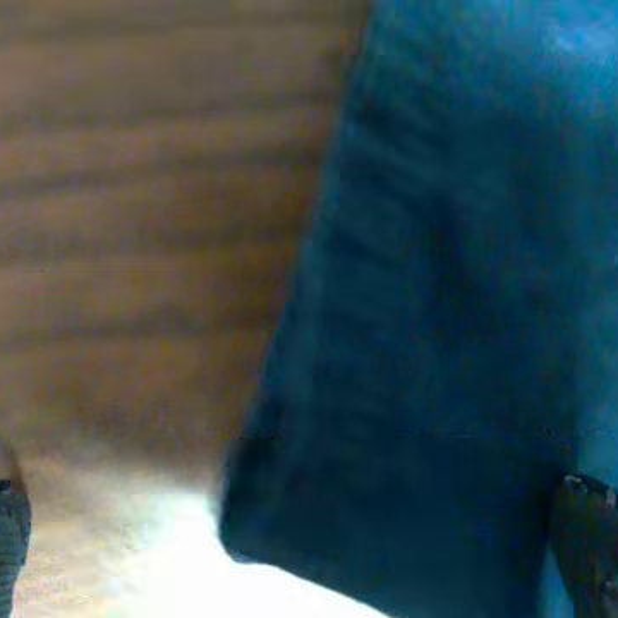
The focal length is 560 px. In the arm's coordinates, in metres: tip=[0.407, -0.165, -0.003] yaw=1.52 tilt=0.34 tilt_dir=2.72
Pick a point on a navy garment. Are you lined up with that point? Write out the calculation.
Navy garment: at (562, 309)
Where the gripper would land: (280, 491)
Gap right in the image ≈ 0.050 m
Gap up in the image ≈ 0.034 m
Image right, in the arm's axes = (cos(yaw), sin(yaw)) = (cos(1.52), sin(1.52)) = (0.051, 0.999)
Image up, in the arm's axes = (-sin(yaw), cos(yaw)) = (-0.999, 0.051)
Move = gap right × image right + gap up × image up = 0.050 × (0.051, 0.999) + 0.034 × (-0.999, 0.051) = (-0.031, 0.052) m
New position = tip + move = (0.407, -0.165) + (-0.031, 0.052) = (0.376, -0.113) m
Length of the move = √((-0.031)² + 0.052²) = 0.061 m
Lined up (within 0.02 m)? 0.061 ≥ 0.02, so no
